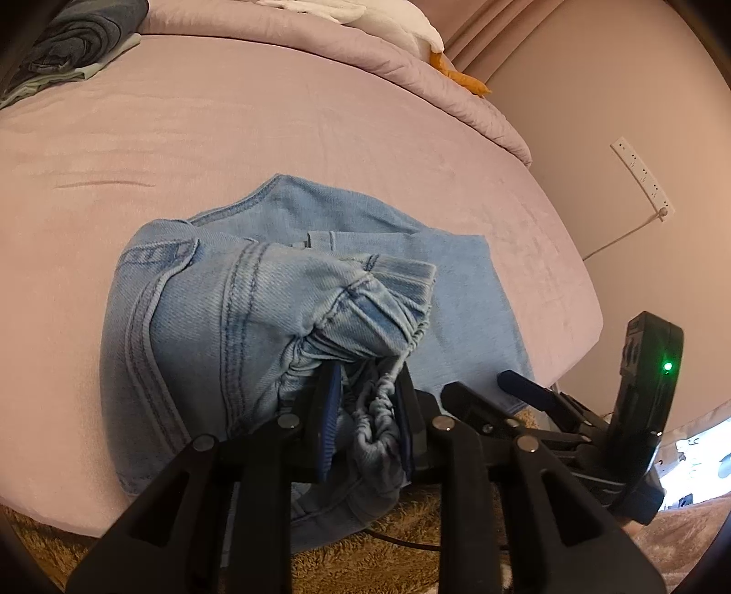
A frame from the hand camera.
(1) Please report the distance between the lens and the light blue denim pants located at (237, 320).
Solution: 9.1 cm.
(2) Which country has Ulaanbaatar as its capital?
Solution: Ulaanbaatar is the capital of Mongolia.
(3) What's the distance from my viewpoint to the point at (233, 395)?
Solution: 9.5 cm.
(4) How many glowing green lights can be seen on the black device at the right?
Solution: One
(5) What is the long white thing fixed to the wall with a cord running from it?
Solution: It is a power strip with several sockets.
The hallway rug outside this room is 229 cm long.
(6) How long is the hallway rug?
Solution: The hallway rug is 229 cm long.
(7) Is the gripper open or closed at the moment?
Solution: Partly open
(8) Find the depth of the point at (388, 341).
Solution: 10.5 cm.
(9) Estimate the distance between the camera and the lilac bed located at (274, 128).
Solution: 23.6 cm.
